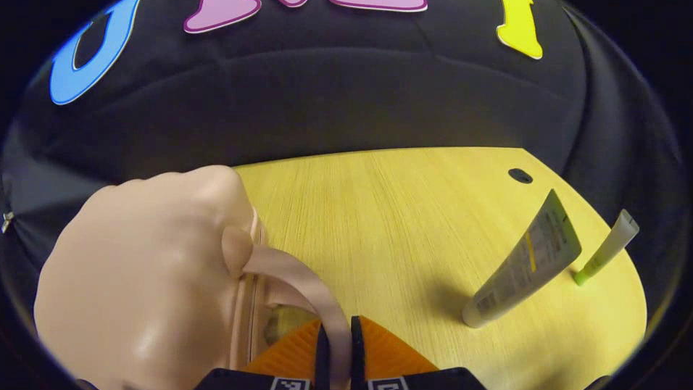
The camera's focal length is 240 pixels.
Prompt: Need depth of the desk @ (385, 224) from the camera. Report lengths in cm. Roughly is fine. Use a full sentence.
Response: From where the picture was taken, the desk @ (385, 224) is about 28 centimeters away.

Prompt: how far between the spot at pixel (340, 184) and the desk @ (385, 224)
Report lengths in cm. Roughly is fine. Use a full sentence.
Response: The real-world distance between the spot at pixel (340, 184) and the desk @ (385, 224) is approximately 11 centimeters.

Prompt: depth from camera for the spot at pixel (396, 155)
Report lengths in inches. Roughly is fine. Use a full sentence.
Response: From where the picture was taken, the spot at pixel (396, 155) is about 17 inches away.

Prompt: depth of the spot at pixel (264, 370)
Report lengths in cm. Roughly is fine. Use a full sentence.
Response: Measured from the camera, the spot at pixel (264, 370) is 7 centimeters away.

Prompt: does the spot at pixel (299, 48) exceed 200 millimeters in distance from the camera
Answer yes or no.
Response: yes

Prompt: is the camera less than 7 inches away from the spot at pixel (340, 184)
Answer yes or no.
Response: no

